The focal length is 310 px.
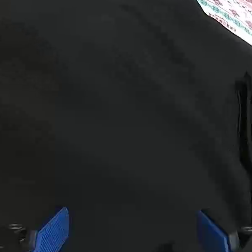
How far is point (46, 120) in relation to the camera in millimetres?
168

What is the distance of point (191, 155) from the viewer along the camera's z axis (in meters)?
0.199

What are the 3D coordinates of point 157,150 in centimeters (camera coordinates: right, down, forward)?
(1.9, 1.5, 19.1)

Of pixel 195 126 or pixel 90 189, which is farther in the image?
pixel 195 126

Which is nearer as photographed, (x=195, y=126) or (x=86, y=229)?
(x=86, y=229)

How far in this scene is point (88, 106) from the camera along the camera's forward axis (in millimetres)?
185

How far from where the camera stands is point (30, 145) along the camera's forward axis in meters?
0.160

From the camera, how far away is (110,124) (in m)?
0.186

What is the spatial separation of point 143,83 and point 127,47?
0.032m

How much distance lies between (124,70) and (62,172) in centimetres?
8.4

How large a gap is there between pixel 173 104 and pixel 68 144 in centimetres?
8.0

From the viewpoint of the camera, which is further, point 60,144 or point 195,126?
point 195,126

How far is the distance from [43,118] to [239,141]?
0.140 metres

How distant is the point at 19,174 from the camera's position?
0.505 feet

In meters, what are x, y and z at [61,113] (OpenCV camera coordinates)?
(-0.037, -0.008, 0.176)

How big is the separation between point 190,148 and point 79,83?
0.082 meters

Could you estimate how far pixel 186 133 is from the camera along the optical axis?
20.4 cm

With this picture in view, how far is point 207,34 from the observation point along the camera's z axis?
0.897 feet

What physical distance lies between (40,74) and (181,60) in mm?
112

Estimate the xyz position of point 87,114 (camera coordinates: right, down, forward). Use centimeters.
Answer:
(-2.2, -0.7, 18.2)

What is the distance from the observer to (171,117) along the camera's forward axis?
8.08 inches
